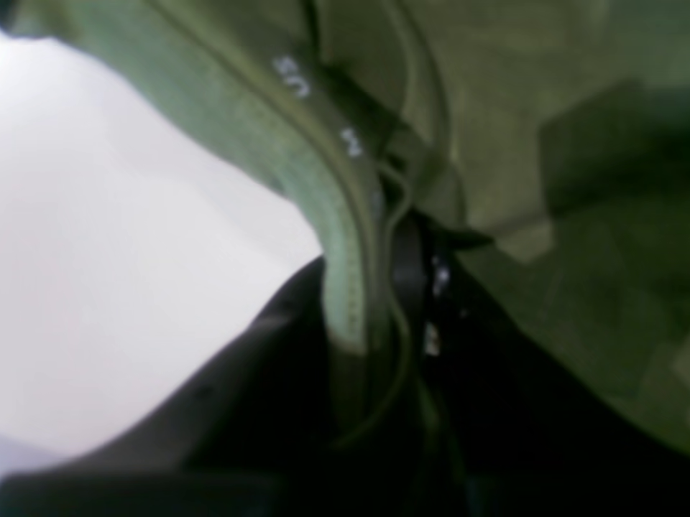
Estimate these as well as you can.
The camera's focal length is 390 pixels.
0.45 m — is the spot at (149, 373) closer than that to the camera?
Yes.

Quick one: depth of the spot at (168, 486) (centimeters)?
~4.0 cm.

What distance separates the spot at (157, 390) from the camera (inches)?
~9.4 in.

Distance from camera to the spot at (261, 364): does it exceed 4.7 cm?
Yes.

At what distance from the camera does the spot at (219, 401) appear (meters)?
~0.061 m.

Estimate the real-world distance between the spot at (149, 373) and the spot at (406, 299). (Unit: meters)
~0.195 m.

